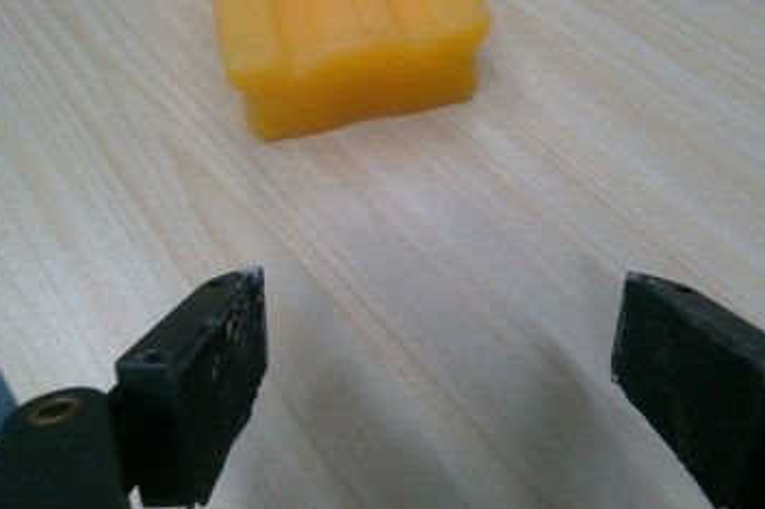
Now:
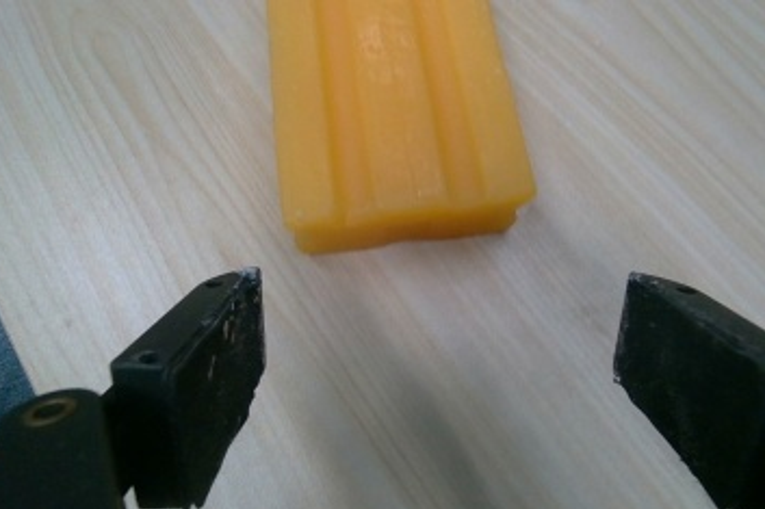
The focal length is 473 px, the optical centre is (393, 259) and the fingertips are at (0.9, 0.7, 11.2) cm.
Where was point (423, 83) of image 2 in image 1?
out of view
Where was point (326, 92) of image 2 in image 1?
out of view
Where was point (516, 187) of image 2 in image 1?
[467, 15]
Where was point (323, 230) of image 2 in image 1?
[270, 84]
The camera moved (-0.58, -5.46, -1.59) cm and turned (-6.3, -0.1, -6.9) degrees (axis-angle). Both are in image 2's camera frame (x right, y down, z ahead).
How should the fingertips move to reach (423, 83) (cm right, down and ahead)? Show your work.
Match in image 1: out of view, so can't triangulate
Depth by eye ≈ 14.2 cm
Right of the camera = (x − centre x) × depth ÷ focal length = (423 − 393) × 14.2 ÷ 473 = 0.9 cm
Down from the camera = (y − centre y) × depth ÷ focal length = (83 − 259) × 14.2 ÷ 473 = -5.3 cm
From the fingertips = (right, down, depth) − fingertips = (0.9, -5.3, 14.2) − (0.9, 0.7, 11.2) = (0.0, -6.0, 3.0) cm
Would closing now pinch that exact spot? no
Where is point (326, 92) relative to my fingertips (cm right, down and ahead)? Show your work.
Match in image 1: out of view, so can't triangulate
Depth by eye ≈ 14.0 cm
Right of the camera = (x − centre x) × depth ÷ focal length = (326 − 393) × 14.0 ÷ 473 = -2.0 cm
Down from the camera = (y − centre y) × depth ÷ focal length = (92 − 259) × 14.0 ÷ 473 = -4.9 cm
From the fingertips = (right, down, depth) − fingertips = (-2.0, -4.9, 14.0) − (0.9, 0.7, 11.2) = (-2.9, -5.6, 2.8) cm
Would closing now pinch that exact spot? no
